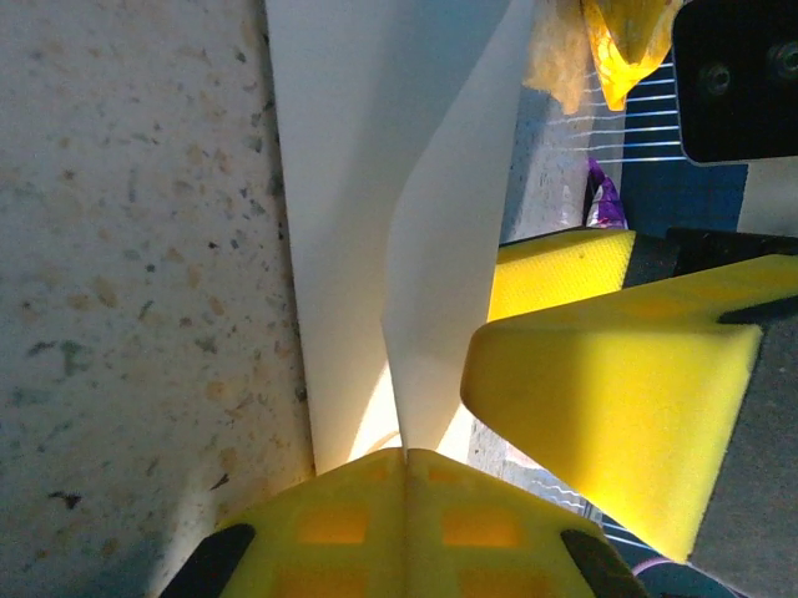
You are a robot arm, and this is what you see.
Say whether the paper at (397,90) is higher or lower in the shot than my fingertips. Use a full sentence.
In the shot, the paper at (397,90) appears higher than the fingertips.
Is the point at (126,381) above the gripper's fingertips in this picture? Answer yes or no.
Yes.
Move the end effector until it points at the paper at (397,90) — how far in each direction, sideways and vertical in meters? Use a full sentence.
The horizontal and vertical correction to target the paper at (397,90) is 0.002 metres to the left and 0.066 metres up.
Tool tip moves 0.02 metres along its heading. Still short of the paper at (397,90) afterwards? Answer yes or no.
yes
